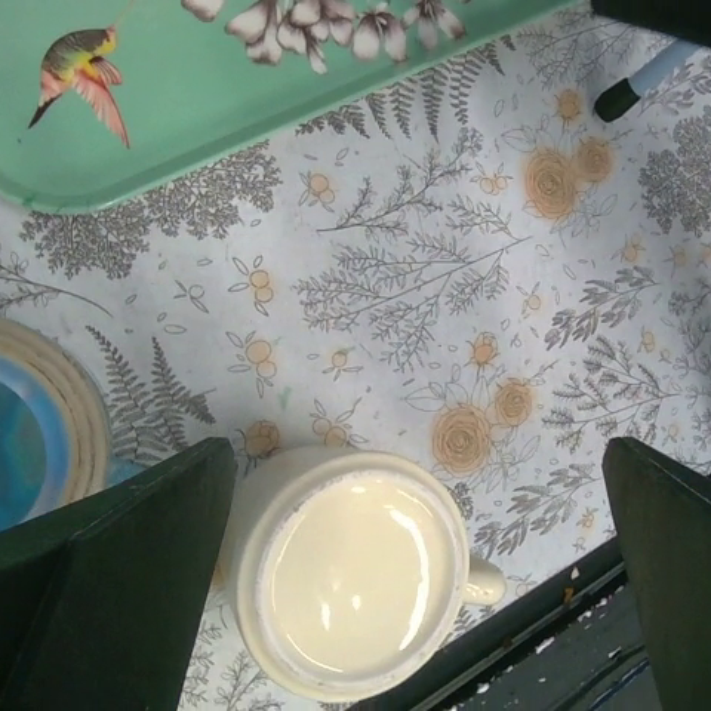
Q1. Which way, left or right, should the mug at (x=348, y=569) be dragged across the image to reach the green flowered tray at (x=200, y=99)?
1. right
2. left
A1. 2

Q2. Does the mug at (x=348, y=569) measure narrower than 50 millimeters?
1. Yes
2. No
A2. 2

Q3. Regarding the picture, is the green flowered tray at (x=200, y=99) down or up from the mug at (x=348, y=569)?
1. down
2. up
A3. 2

